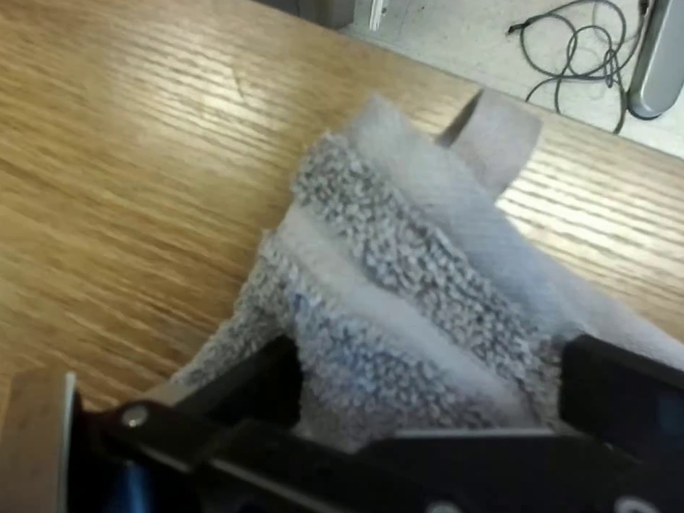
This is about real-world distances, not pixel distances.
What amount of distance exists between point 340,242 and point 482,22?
3.277 ft

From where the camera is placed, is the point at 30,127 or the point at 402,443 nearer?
the point at 402,443

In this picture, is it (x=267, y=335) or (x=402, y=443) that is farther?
(x=267, y=335)

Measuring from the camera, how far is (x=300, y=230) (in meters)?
0.134

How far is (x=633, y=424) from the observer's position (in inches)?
4.38

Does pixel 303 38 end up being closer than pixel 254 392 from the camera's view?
No

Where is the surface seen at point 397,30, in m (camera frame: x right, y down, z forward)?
(0.103, -0.423, 0.998)

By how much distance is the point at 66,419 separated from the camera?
8.6 cm

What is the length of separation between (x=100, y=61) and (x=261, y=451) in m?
0.131

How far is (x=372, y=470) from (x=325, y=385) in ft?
0.150

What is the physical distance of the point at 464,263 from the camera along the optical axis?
0.131 meters

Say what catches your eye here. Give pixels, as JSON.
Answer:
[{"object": "narrow cloth band", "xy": [502, 136]}]

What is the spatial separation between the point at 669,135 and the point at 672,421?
1033 mm

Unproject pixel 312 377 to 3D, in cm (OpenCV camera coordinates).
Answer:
(-0.7, 2.8, 12.3)

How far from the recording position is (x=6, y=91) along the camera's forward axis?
0.156 meters

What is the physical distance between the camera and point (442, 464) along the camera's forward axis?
3.16 inches

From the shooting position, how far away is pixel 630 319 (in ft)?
0.451

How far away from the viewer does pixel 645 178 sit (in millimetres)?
161
